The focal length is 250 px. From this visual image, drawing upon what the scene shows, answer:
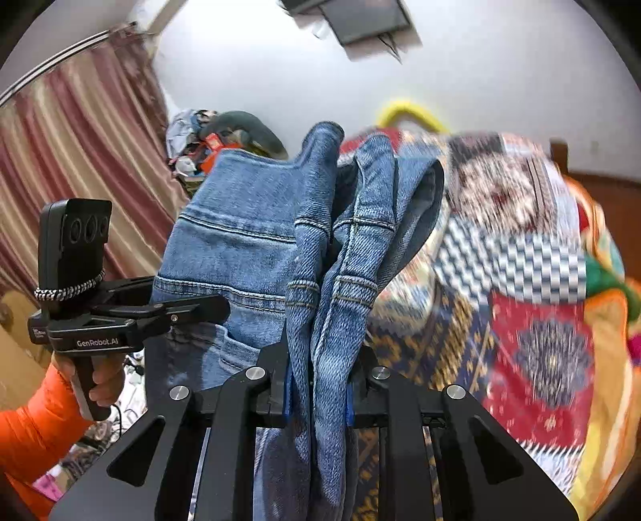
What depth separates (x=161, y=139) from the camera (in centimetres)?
154.2

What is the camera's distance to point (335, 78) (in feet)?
3.665

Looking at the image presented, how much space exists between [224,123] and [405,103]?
3.715 feet

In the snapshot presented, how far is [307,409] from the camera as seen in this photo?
7.6cm

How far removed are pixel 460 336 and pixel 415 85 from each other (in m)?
1.333

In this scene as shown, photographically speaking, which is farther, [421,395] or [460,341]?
[460,341]

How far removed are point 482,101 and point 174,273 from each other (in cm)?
149.4

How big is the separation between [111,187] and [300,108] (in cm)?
137.6

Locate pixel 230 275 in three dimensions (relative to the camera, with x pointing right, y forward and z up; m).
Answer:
(-0.052, 0.152, -0.005)

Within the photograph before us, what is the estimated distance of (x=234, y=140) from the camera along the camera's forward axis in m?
1.449

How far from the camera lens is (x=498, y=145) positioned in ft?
1.241

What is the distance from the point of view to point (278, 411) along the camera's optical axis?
0.064 meters

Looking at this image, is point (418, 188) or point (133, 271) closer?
point (418, 188)

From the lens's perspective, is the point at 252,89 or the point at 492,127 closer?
the point at 492,127

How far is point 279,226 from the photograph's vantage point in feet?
0.523

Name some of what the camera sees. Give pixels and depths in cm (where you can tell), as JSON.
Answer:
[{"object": "striped curtain", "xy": [72, 168]}, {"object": "jeans", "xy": [321, 281], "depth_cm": 9.5}, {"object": "patterned bedspread", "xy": [533, 313]}]

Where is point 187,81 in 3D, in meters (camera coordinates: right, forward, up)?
(-0.999, 1.380, 1.483)

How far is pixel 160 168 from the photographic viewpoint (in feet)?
5.060
